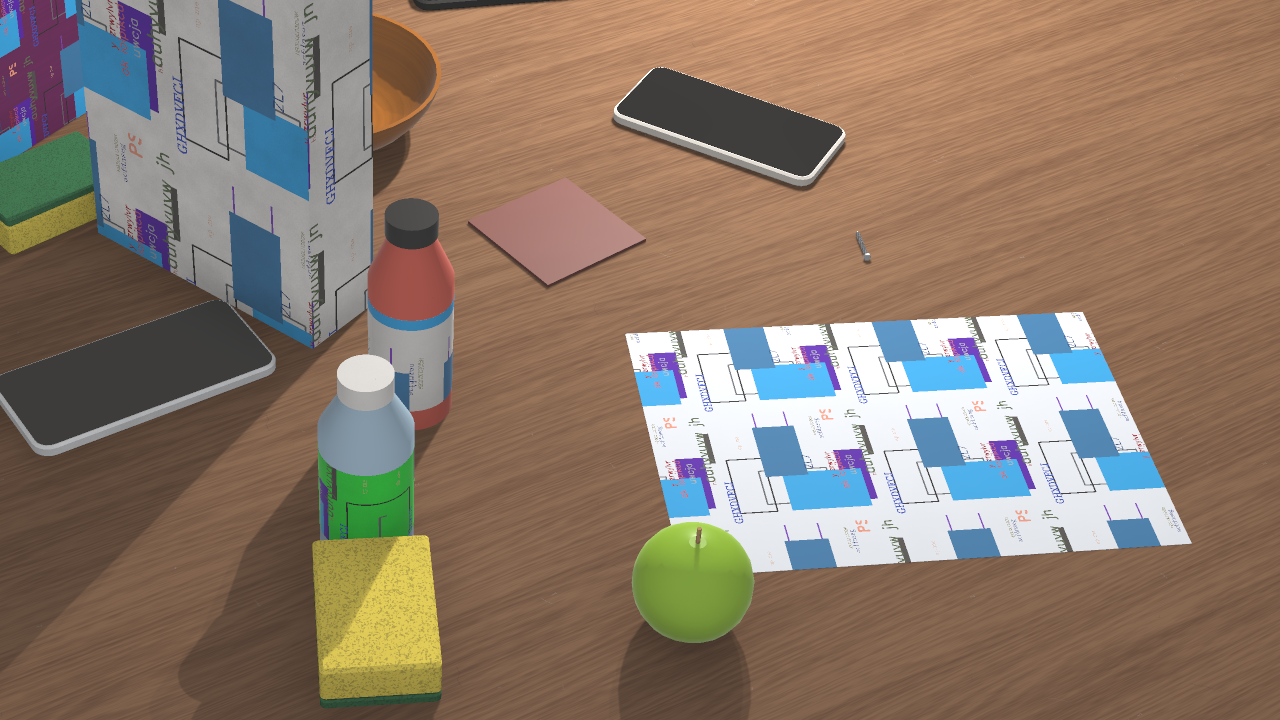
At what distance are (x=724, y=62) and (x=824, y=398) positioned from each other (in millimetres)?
367

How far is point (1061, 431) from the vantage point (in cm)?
141.0

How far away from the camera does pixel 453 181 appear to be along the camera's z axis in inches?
61.37

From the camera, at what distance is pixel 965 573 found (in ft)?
4.305

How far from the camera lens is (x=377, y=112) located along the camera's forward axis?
1.605m

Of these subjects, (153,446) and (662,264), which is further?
(662,264)

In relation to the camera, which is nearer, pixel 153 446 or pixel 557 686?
pixel 557 686

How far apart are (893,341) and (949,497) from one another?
14.1 centimetres

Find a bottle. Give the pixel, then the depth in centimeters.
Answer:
(414, 309), 131.1 centimeters

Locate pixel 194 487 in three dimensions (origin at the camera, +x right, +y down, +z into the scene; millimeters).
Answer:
(-251, 72, 1321)

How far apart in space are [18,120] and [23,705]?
19.05 inches

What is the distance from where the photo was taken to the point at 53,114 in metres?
1.559

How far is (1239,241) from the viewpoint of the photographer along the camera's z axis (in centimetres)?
157.0

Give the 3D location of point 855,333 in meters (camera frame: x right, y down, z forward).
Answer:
(0.135, -0.017, 1.467)

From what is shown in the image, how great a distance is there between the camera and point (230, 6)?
129.7 centimetres

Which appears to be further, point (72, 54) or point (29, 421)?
point (72, 54)

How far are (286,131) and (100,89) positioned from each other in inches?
6.05

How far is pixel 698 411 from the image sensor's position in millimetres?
1400
